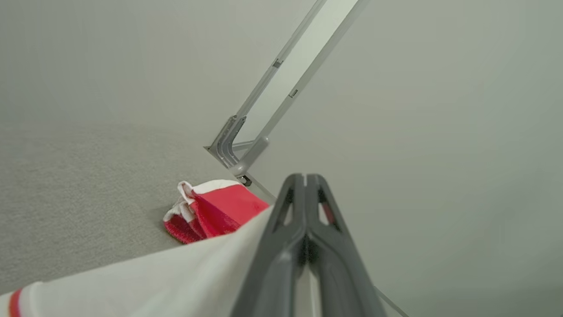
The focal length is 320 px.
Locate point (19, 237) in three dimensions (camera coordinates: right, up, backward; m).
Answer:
(-0.220, -0.066, -0.283)

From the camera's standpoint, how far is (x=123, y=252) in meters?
0.34

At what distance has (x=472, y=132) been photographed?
699mm

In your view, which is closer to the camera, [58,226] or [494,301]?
[58,226]

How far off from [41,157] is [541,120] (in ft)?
2.94

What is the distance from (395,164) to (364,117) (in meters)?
0.14

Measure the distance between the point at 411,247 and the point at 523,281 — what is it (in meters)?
0.27

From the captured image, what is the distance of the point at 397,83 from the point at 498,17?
25.6 cm

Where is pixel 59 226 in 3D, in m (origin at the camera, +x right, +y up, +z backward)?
(-0.210, -0.064, -0.320)

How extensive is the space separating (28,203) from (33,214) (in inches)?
0.53

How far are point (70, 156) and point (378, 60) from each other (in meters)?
0.65

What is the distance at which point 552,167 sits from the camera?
0.66 m

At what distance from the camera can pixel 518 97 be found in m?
0.65

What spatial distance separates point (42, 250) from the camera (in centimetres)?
29.1

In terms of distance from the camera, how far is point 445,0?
666 millimetres

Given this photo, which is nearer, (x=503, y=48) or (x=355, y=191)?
(x=503, y=48)

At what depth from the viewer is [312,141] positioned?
0.85 m

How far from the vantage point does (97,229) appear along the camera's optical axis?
1.138 feet

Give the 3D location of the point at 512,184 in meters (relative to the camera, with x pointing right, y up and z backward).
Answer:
(0.539, -0.063, -0.695)

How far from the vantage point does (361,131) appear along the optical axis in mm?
797
